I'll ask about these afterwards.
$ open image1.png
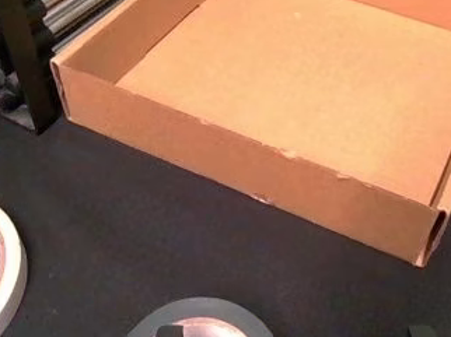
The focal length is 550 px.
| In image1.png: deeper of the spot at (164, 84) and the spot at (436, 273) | The spot at (164, 84). |
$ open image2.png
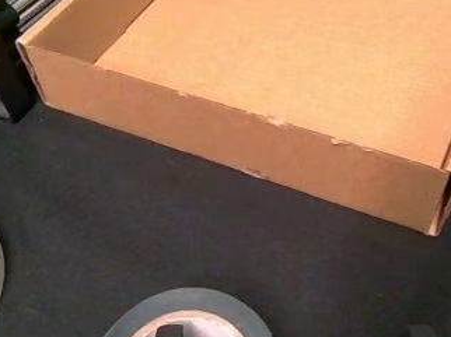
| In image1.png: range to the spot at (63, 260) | 24.7 centimetres. |
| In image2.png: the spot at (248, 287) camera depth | 21.0 centimetres. |
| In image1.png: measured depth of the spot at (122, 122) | 28.4 centimetres. |
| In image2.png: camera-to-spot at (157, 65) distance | 29.8 centimetres. |
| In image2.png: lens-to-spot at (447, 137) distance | 24.9 centimetres. |
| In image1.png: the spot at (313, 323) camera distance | 22.3 centimetres. |
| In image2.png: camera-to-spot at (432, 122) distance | 25.6 centimetres. |
